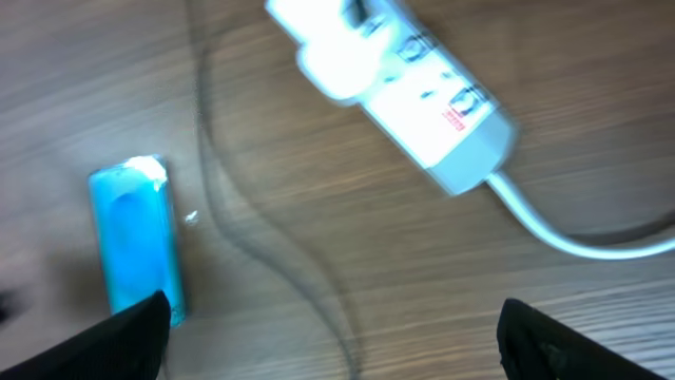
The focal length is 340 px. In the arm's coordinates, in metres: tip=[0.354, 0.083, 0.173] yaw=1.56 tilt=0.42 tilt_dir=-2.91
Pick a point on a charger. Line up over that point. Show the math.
Charger: pixel (378, 64)
Spot straight below the gripper: (360, 226)
Offset right in the picture ≈ 0.014 m
Offset up in the picture ≈ 0.111 m
Picture right, in the arm's axes = (cos(yaw), sin(yaw)) = (cos(1.56), sin(1.56)) = (0.011, 1.000)
Picture up, in the arm's axes = (-sin(yaw), cos(yaw)) = (-1.000, 0.011)
Move = offset right * picture right + offset up * picture up = 0.014 * (0.011, 1.000) + 0.111 * (-1.000, 0.011) = (-0.111, 0.015) m
Target = tip + move = (0.354, 0.083) + (-0.111, 0.015) = (0.243, 0.098) m
Length of the move = sqrt((-0.111)^2 + 0.015^2) = 0.112 m
Lined up already (within 0.02 m)? 0.112 >= 0.02, so no
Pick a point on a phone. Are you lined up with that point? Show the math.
Phone: pixel (130, 190)
Spot straight below the gripper: (360, 226)
Offset right in the picture ≈ -0.197 m
Offset up in the picture ≈ 0.028 m
Picture right, in the arm's axes = (cos(yaw), sin(yaw)) = (cos(1.56), sin(1.56)) = (0.011, 1.000)
Picture up, in the arm's axes = (-sin(yaw), cos(yaw)) = (-1.000, 0.011)
Move = offset right * picture right + offset up * picture up = -0.197 * (0.011, 1.000) + 0.028 * (-1.000, 0.011) = (-0.030, -0.197) m
Target = tip + move = (0.354, 0.083) + (-0.030, -0.197) = (0.324, -0.114) m
Length of the move = sqrt((-0.030)^2 + (-0.197)^2) = 0.199 m
Lined up (within 0.02 m)? 0.199 >= 0.02, so no
